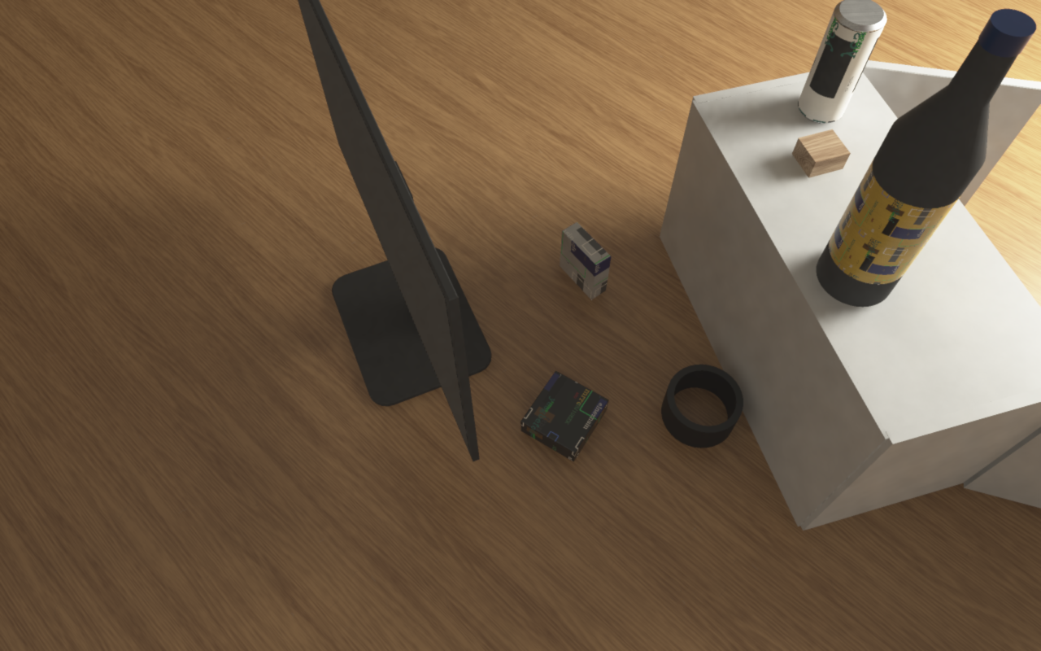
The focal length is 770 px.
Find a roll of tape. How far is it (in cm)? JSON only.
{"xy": [709, 383], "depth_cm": 99.5}
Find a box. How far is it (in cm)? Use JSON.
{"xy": [564, 415], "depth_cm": 95.9}
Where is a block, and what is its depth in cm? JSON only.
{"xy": [821, 153], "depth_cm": 84.2}
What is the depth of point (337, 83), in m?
0.800
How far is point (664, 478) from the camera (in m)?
0.948
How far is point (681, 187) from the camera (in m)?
1.019
